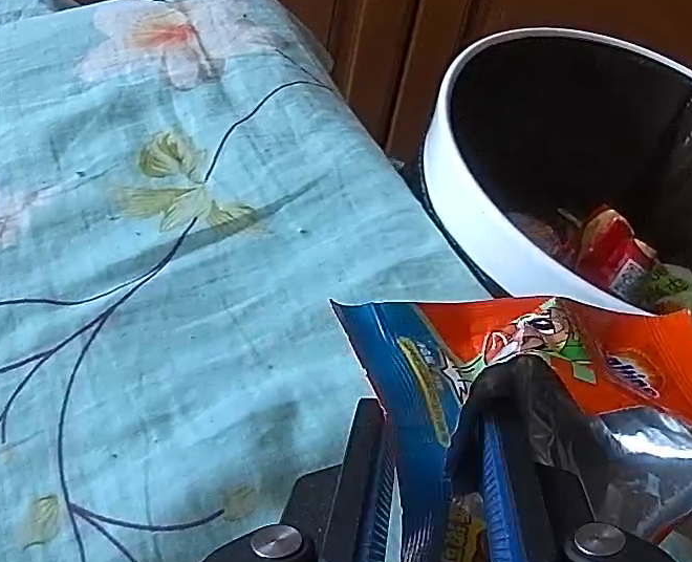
Question: How far is point (x=76, y=87) from me, looking through this camera? (in mm) A rough figure will do.
Answer: Point (x=76, y=87) sits about 278 millimeters away.

Question: What depth would a depth sensor at the camera report for point (x=0, y=134)? (in mm) A rough figure will do.
Answer: 256 millimeters.

Question: Answer this for the image: point (x=239, y=96) closer to the camera than point (x=293, y=336)? Return a boolean.
Answer: False

Question: Find the distance between point (x=214, y=512) and the camera. (in mm) A rough figure will do.
Answer: That's 172 millimeters.

Question: Point (x=377, y=55) is how far from the camera? (in mm) A rough figure will do.
Answer: Depth: 784 millimeters.

Question: What distance separates point (x=497, y=44) from the camera? (in mm) A rough figure will do.
Answer: I'd say 296 millimeters.

Question: In the actual world, point (x=293, y=336) is how far from point (x=239, y=96)? (in mm) A rough figure will do.
Answer: Roughly 126 millimeters.

